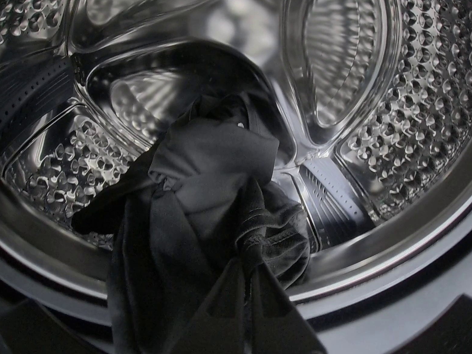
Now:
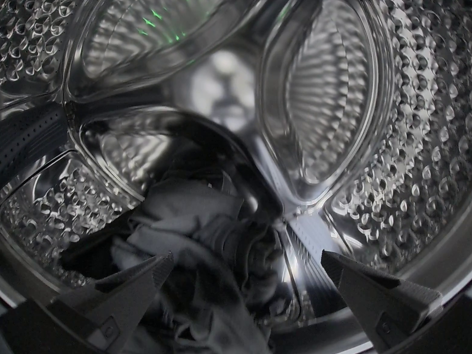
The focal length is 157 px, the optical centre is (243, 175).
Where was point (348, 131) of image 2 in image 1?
[357, 79]
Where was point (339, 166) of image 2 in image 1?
[349, 111]
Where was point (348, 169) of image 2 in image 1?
[357, 114]
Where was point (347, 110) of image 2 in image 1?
[357, 59]
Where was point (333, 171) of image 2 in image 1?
[343, 116]
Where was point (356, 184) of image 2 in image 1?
[365, 129]
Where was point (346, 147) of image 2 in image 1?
[355, 94]
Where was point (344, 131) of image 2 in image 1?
[353, 79]
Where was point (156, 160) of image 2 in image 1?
[170, 103]
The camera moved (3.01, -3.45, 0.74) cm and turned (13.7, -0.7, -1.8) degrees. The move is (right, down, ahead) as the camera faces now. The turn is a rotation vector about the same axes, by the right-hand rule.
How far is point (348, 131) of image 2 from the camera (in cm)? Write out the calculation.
Same point in image 1: (357, 79)
Lens distortion: too large to triangulate
Depth ≈ 22.9 cm
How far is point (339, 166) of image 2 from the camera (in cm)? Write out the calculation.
Same point in image 1: (349, 111)
Lens distortion: too large to triangulate
Depth ≈ 24.9 cm
